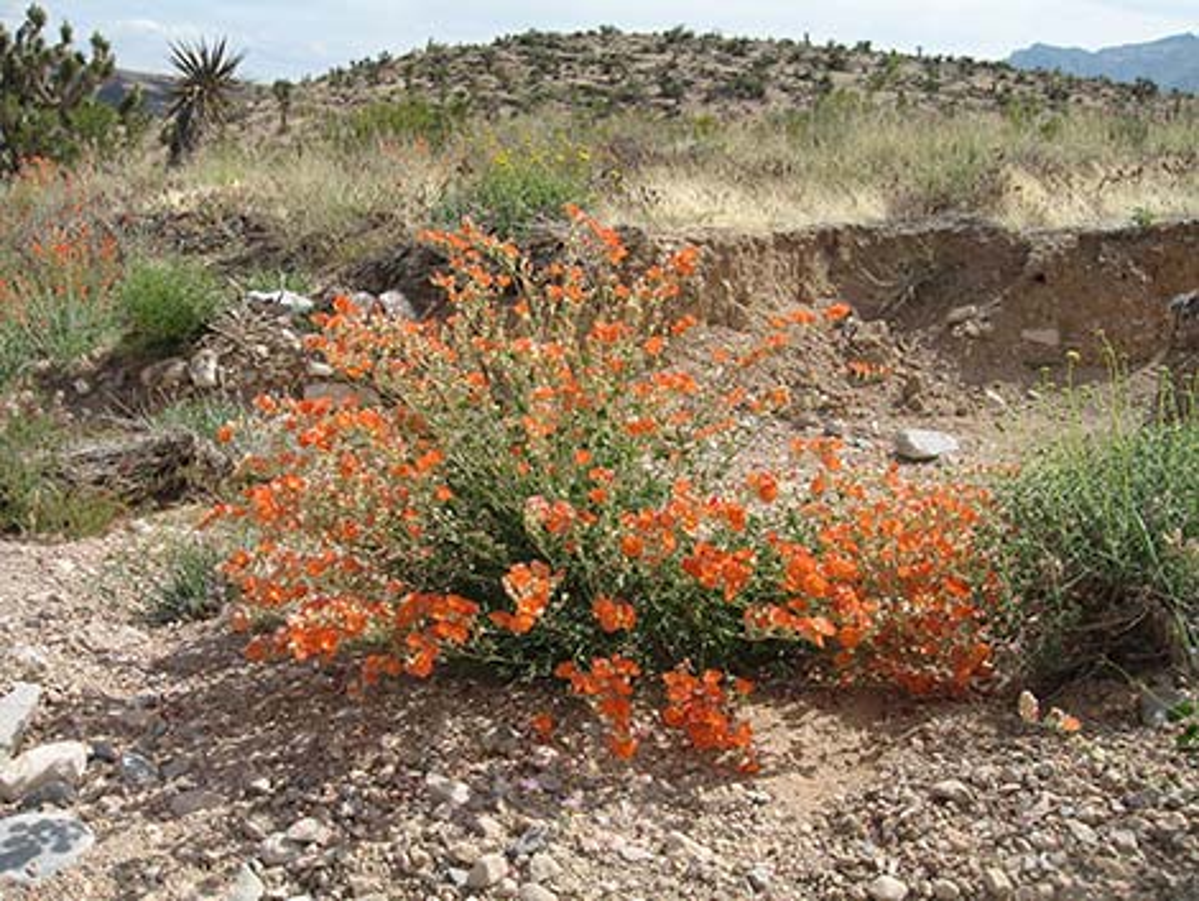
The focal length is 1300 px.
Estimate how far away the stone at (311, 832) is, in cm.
294.7
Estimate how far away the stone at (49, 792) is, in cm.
322.7
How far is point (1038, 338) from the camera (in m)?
7.383
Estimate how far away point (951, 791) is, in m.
2.928
